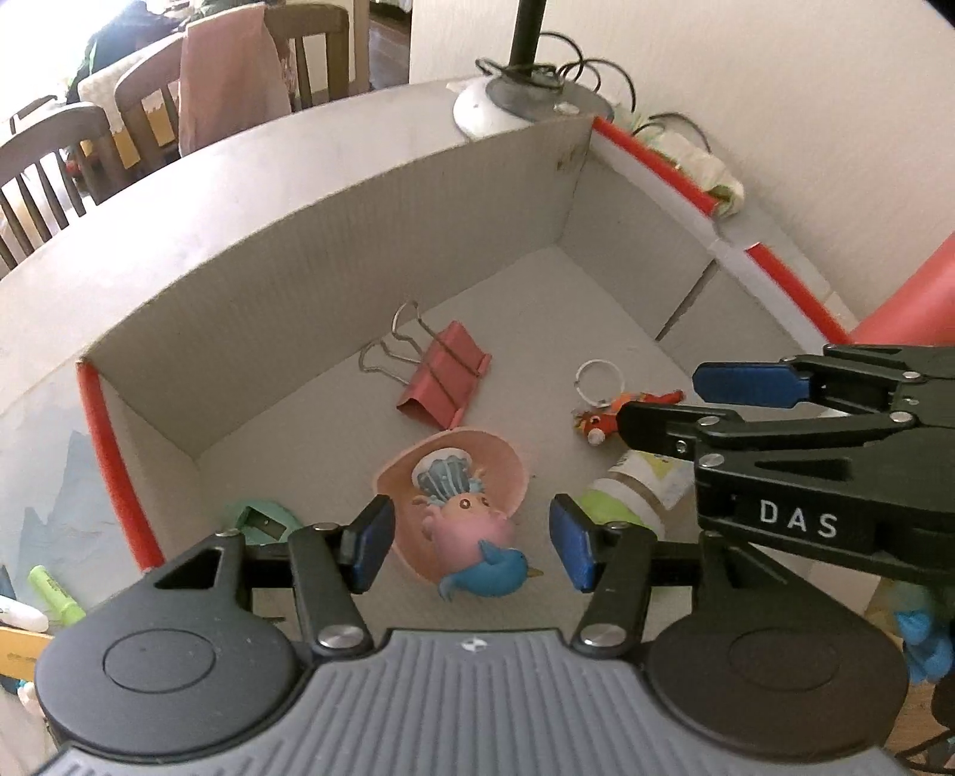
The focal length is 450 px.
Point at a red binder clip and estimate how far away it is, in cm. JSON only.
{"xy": [439, 391], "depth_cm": 21.7}
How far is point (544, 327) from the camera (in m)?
0.265
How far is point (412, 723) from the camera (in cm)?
4.4
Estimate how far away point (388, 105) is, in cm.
37.7
